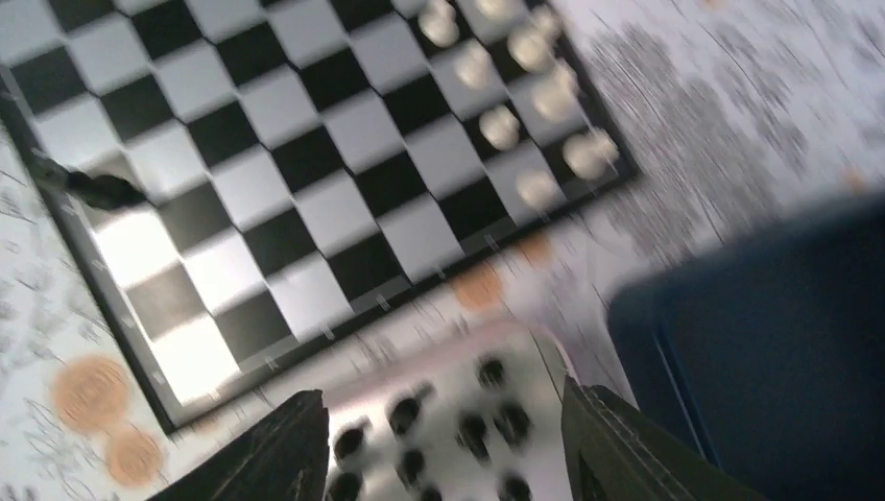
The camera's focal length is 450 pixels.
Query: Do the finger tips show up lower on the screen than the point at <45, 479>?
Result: no
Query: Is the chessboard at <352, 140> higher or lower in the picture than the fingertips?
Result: higher
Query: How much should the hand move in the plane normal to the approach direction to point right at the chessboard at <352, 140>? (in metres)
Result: left 0.055 metres; up 0.025 metres
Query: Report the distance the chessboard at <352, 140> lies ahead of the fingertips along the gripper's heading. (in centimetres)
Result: about 16.4 centimetres
